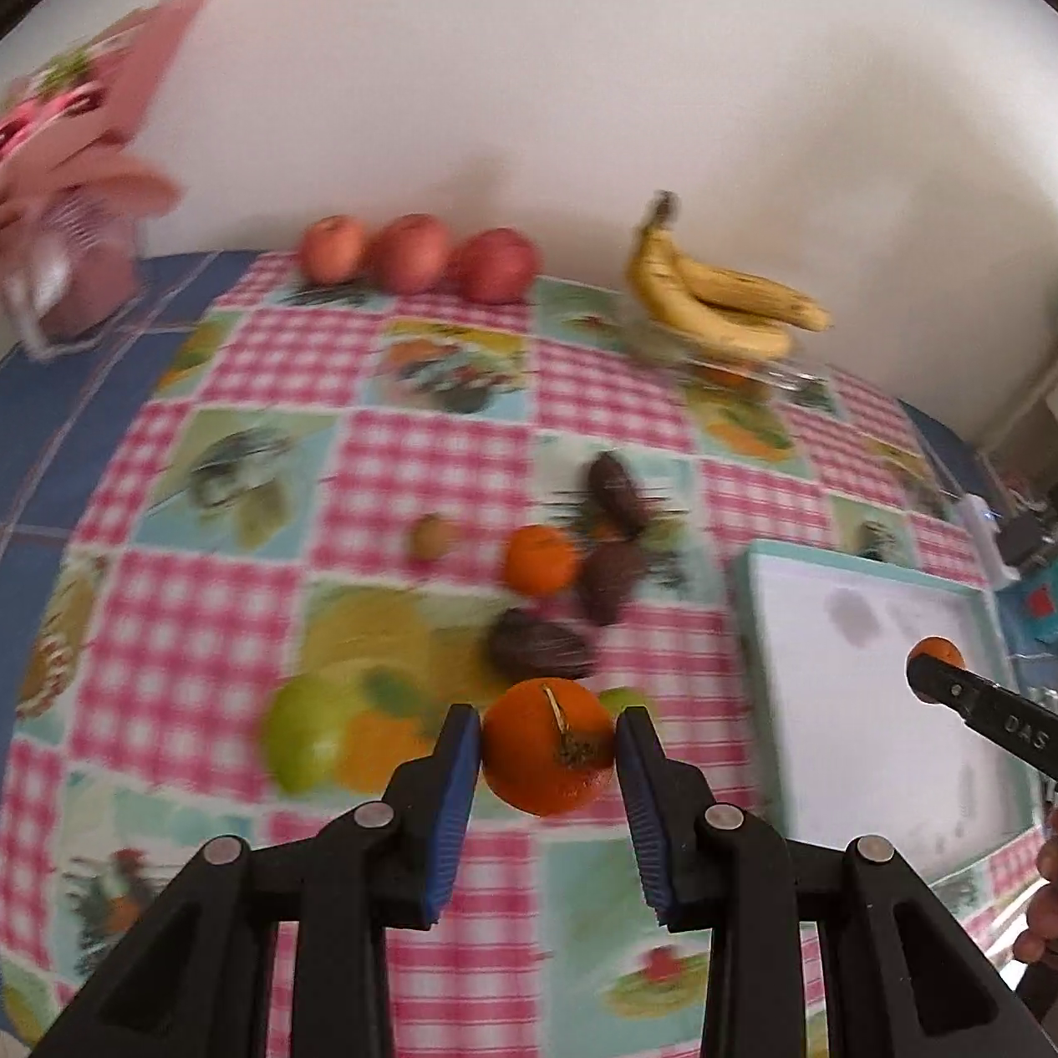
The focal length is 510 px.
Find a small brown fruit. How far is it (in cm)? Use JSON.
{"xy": [433, 536], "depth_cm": 25.8}
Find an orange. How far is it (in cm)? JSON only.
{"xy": [548, 745], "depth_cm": 11.0}
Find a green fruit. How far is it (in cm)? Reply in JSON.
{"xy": [304, 734], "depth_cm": 18.3}
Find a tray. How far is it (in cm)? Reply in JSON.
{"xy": [867, 629], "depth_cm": 32.5}
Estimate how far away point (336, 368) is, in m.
0.325
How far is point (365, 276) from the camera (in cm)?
40.2
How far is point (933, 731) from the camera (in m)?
0.294
